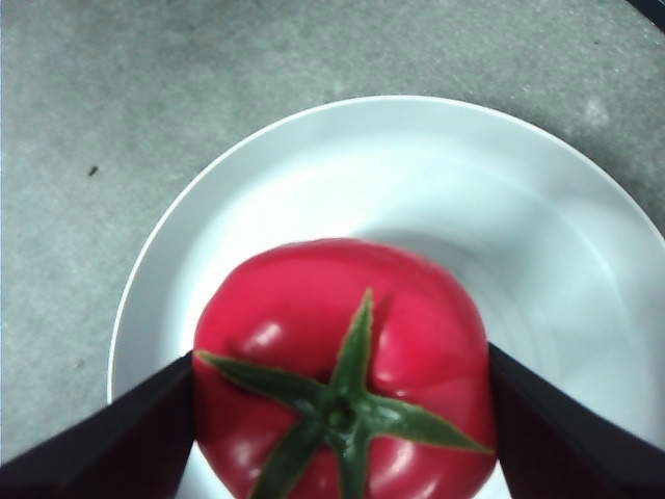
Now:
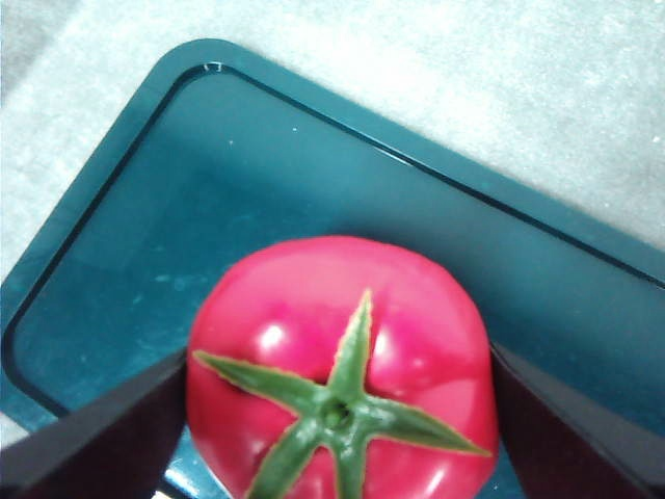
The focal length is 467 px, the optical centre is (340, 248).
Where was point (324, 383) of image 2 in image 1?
moved
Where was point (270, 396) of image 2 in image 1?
moved
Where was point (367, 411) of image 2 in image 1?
moved
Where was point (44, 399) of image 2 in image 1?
out of view
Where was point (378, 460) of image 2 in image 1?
moved
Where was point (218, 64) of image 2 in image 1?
out of view
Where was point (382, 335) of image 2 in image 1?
moved
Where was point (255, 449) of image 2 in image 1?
moved
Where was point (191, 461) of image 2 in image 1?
out of view
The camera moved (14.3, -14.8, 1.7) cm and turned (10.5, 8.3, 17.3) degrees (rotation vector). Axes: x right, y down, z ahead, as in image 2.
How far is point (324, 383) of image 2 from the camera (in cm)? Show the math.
In image 1: it moved, so can't triangulate
Depth by eye ≈ 9.3 cm
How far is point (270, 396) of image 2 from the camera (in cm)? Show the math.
In image 1: it moved, so can't triangulate
Depth by eye ≈ 9.1 cm
